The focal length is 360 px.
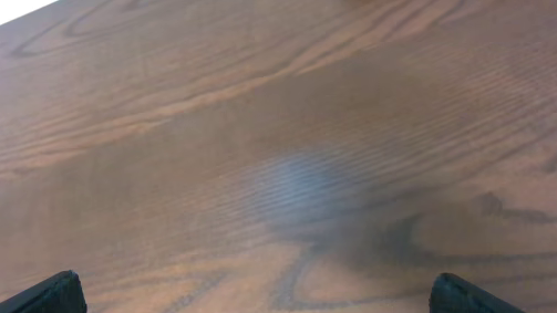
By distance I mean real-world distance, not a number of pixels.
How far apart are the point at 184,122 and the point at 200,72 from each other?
7.1cm

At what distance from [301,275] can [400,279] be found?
72 millimetres

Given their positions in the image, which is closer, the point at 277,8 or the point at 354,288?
the point at 354,288

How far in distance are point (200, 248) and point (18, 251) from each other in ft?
0.660

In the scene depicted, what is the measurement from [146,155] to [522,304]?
340 millimetres

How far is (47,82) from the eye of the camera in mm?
474

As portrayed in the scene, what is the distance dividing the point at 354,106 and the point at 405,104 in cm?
4.5

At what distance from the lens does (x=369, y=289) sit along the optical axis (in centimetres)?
26.4

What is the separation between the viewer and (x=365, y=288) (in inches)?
10.42

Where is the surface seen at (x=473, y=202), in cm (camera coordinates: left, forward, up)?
(-14.7, 28.2, -3.6)

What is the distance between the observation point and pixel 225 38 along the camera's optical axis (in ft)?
1.443

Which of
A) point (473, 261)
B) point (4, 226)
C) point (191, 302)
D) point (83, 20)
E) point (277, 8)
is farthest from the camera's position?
point (83, 20)

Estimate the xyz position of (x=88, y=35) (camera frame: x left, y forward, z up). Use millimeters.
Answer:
(279, 509, 177)

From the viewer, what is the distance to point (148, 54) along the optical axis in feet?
1.498

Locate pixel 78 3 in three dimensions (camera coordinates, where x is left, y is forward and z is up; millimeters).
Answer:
(324, 561, 247)

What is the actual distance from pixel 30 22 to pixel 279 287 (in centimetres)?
59.6

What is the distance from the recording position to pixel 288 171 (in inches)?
12.89

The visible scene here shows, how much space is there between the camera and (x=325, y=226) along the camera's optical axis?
295mm

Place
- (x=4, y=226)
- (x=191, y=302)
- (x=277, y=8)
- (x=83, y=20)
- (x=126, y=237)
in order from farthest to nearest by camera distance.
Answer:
1. (x=83, y=20)
2. (x=277, y=8)
3. (x=4, y=226)
4. (x=126, y=237)
5. (x=191, y=302)

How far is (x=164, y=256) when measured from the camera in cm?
30.8

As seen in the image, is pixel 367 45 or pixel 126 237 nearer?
pixel 126 237

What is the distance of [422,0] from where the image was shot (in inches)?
15.83

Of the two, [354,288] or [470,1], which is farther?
[470,1]
